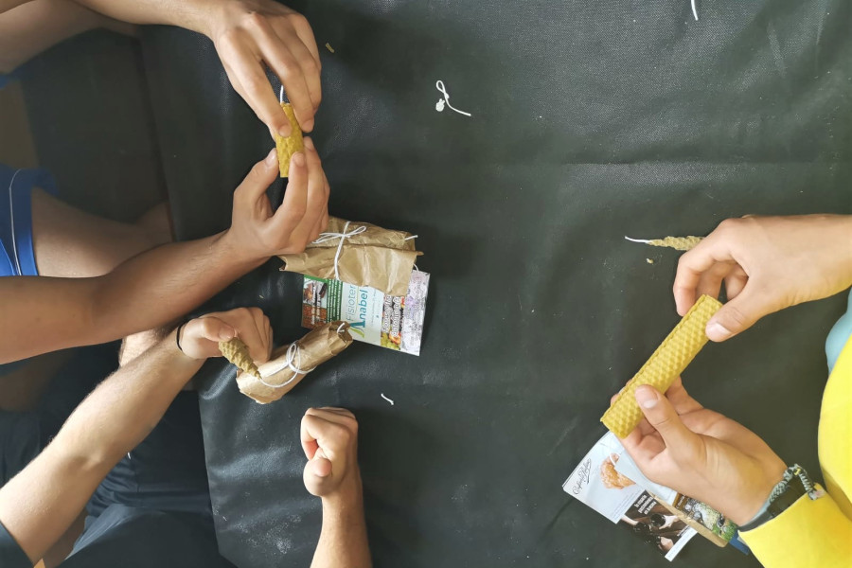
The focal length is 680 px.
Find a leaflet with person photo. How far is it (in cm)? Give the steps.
Pixel: (626, 499)
Endpoints: (581, 461), (682, 548)
Apparent span = sqrt((682 - 581)^2 + (548 - 461)^2) = 133 px
Real span ≈ 15.2 cm
Distance from the camera = focal length * real span / apparent span = 680 * 15.2 / 133 = 77.7 cm
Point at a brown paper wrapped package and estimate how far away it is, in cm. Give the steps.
Pixel: (360, 257)
Endpoints: (280, 257), (415, 260)
Apparent span = sqrt((415 - 280)^2 + (260 - 257)^2) = 135 px
Real span ≈ 15.1 cm
Distance from the camera = focal length * real span / apparent span = 680 * 15.1 / 135 = 76.1 cm
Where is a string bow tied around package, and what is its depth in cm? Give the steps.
Pixel: (342, 241)
Endpoints: (334, 278), (351, 221)
Apparent span = sqrt((351 - 334)^2 + (278 - 221)^2) = 59 px
Real span ≈ 6.7 cm
Distance from the camera = focal length * real span / apparent span = 680 * 6.7 / 59 = 77.2 cm
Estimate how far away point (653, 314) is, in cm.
73.9
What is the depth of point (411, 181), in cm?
77.2
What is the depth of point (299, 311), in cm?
83.4
